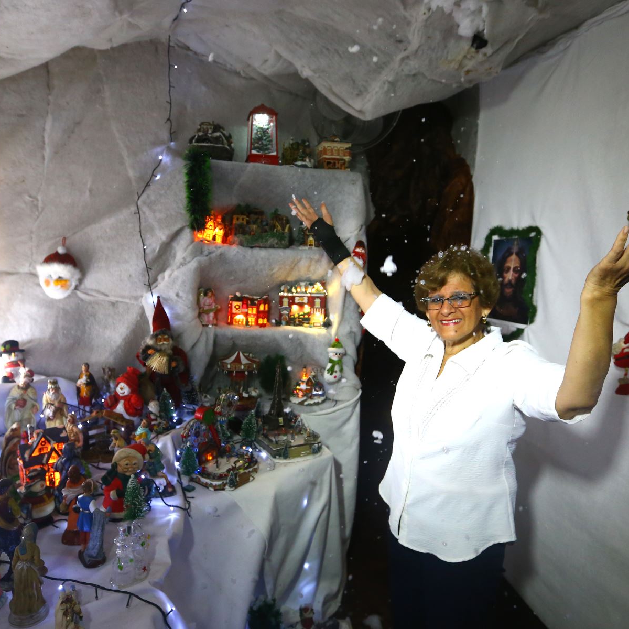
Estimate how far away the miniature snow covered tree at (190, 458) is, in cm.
252.5
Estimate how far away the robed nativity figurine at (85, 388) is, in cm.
288.7
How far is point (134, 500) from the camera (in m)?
1.984
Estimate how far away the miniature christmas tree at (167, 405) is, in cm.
290.4
